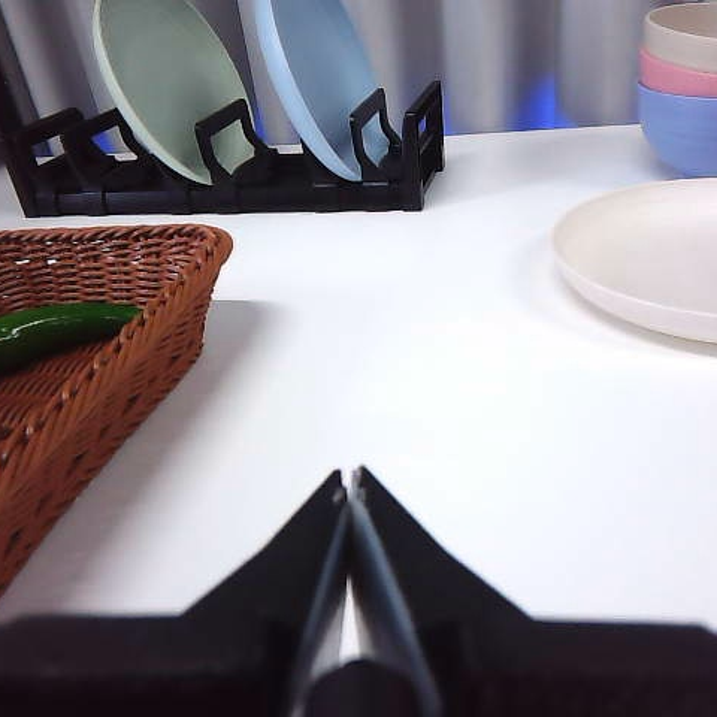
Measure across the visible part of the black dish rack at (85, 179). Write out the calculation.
Real size ~ 41.4 cm
Edge pixels: (10, 177), (442, 144)
Size in pixels = sqrt((442 - 10)**2 + (177 - 144)**2) = 433 px
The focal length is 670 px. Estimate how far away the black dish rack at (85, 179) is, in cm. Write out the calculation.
Depth = focal length * real size / size in pixels = 670 * 41.4 / 433 = 64.1 cm
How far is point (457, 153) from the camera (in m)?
0.690
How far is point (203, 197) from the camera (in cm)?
61.6
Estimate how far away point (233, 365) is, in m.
0.386
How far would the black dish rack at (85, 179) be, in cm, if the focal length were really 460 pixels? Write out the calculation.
Depth = focal length * real size / size in pixels = 460 * 41.4 / 433 = 44.0 cm
